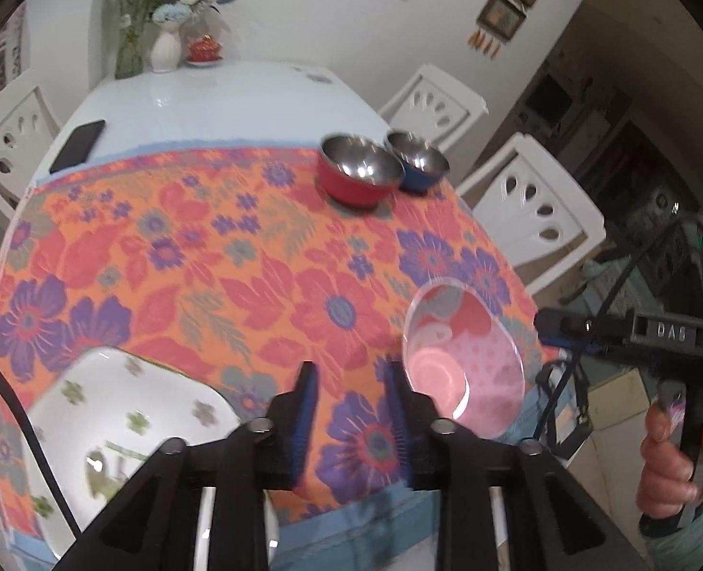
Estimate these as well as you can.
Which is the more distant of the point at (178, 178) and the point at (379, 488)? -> the point at (178, 178)
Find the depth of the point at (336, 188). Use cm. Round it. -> 35 centimeters
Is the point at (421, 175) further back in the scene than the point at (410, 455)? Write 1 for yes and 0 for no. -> 1
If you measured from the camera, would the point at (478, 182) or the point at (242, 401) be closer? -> the point at (242, 401)
